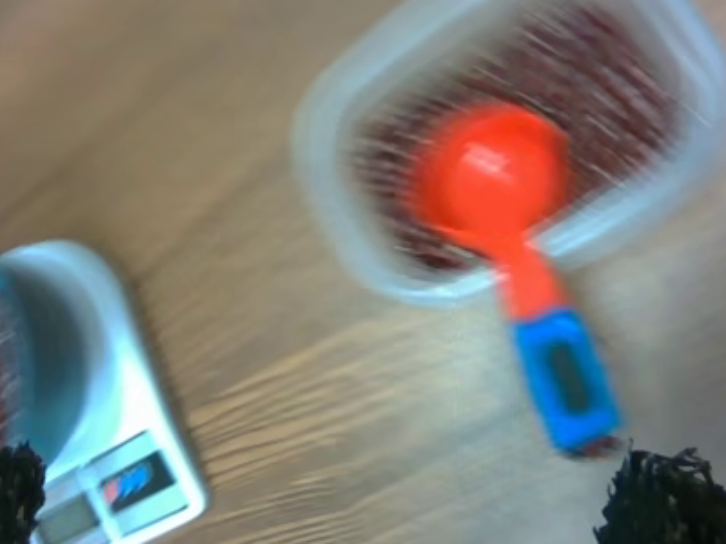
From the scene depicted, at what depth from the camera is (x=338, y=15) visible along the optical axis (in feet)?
1.140

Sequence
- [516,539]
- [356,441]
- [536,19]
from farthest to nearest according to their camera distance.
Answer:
[356,441]
[516,539]
[536,19]

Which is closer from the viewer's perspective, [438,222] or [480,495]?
[438,222]

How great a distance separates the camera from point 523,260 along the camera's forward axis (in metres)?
0.233

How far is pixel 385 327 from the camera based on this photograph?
13.07 inches

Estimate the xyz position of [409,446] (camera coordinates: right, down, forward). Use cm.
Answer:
(2.5, 9.6, 32.5)

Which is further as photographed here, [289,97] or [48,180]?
[48,180]

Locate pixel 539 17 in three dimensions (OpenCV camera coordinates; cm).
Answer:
(8.1, -11.7, 27.1)

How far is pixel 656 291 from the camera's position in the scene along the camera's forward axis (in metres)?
0.282

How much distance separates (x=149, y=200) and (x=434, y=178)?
8.54 inches

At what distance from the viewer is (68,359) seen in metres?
0.335

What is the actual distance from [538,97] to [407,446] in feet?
0.631

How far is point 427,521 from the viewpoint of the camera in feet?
1.052

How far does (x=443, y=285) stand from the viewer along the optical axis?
0.801ft

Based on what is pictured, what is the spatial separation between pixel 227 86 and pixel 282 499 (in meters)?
0.262

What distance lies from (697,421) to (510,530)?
4.09 inches

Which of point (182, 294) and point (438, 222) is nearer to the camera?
point (438, 222)

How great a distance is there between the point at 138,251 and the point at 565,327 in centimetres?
29.7

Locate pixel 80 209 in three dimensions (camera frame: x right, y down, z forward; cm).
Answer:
(-20.9, -4.6, 42.3)

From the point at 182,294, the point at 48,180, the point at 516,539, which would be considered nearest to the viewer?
the point at 516,539

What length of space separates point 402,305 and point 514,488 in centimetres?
11.0

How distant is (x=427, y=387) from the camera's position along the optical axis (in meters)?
0.322

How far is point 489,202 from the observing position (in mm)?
260
